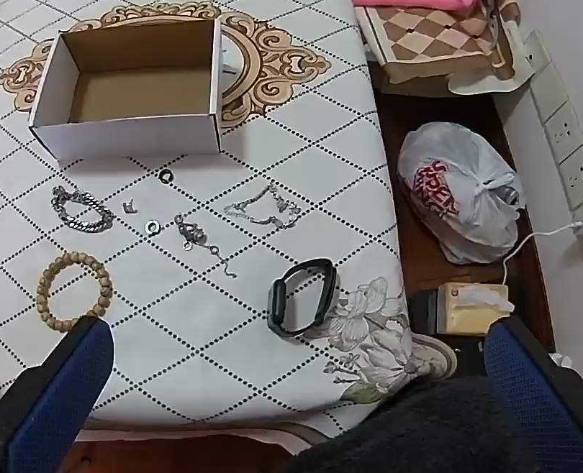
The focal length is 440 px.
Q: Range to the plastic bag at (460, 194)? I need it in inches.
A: 28.4 inches
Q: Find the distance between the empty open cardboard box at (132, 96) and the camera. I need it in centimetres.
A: 44.1 centimetres
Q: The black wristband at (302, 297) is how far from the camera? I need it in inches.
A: 15.4 inches
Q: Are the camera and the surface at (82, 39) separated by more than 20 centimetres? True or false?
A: True
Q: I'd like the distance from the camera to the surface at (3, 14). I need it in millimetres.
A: 480 millimetres
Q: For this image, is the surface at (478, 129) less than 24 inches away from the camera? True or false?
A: False
